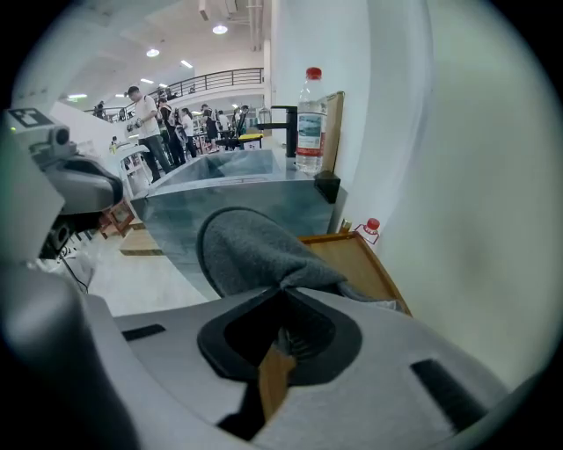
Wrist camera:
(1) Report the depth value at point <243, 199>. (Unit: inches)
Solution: About 10.6 inches
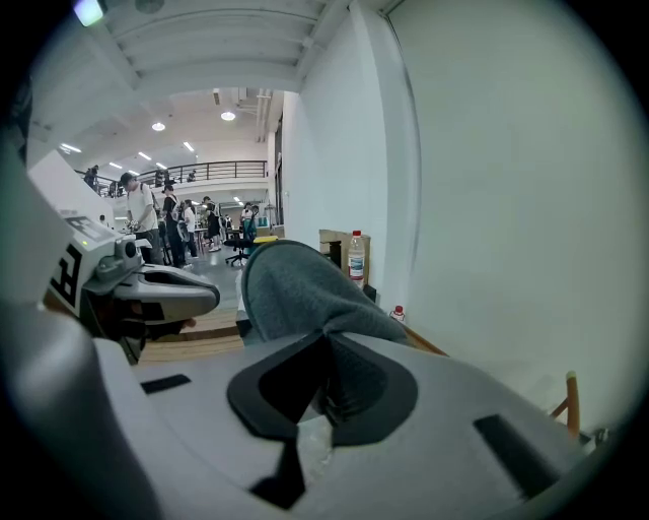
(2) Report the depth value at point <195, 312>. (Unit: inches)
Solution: About 4.6 inches
